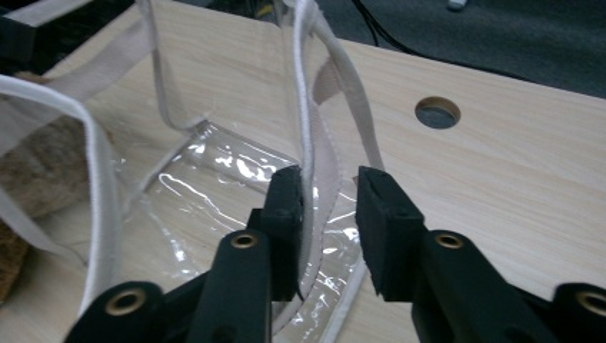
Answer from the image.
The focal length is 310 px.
Give me the difference in range between pixel (x=590, y=55) and pixel (x=286, y=87), the first being farther. Answer in centimeters. Leave out the unit.
Answer:
81.1
Pixel (x=372, y=100) is it farther from camera than pixel (x=462, y=182)? Reply YES or NO.
Answer:
YES.
i need the depth for pixel (x=409, y=257)
Answer in centimeters. Leave out the unit.
Answer:
7.5
please estimate depth for pixel (x=502, y=26)
Answer in centimeters. Leave out the unit.
Answer:
135.3
what depth is pixel (x=422, y=245) at
Answer in centimeters. Leave out the unit.
Answer:
7.0
Q: distance between pixel (x=422, y=245) and pixel (x=462, y=182)? Answer in centimeters. Leave out the unit.
Answer:
26.5
